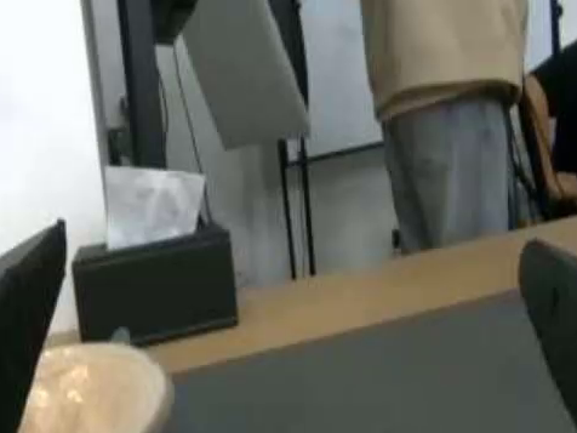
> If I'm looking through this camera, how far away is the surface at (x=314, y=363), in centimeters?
60.7
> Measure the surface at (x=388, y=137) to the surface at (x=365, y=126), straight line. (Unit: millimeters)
1581
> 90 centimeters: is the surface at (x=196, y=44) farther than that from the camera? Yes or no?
yes
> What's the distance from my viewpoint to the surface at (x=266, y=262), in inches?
126.3
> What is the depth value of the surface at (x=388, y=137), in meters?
1.509
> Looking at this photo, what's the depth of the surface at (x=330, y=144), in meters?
3.045
